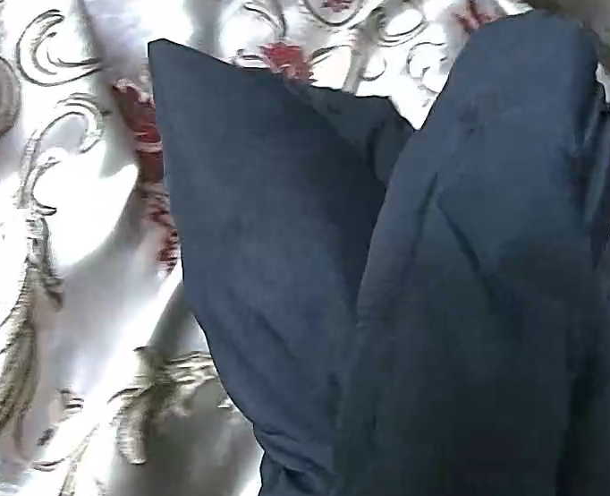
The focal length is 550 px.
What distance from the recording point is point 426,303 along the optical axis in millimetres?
106

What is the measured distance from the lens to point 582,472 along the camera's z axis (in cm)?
12.9

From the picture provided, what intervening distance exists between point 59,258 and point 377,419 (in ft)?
0.58

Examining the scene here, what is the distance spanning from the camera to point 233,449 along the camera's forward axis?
20.5 cm

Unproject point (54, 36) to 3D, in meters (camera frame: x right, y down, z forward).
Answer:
(-0.124, -0.102, 0.231)

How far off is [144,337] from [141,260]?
3.5 centimetres

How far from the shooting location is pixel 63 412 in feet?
0.66

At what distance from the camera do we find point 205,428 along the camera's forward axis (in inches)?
8.06

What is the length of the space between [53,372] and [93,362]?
0.02 meters

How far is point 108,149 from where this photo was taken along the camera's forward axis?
0.794ft

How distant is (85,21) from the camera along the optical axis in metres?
0.24

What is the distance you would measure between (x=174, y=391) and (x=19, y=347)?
69mm

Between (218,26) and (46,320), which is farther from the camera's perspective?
(218,26)

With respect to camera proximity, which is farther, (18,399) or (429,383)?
(18,399)

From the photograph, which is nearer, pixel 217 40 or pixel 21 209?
pixel 21 209

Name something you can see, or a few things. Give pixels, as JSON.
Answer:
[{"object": "large dark navy padded garment", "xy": [468, 395]}]

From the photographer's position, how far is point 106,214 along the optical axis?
9.30 inches

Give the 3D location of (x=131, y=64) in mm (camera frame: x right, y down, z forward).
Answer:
(-105, -108, 300)
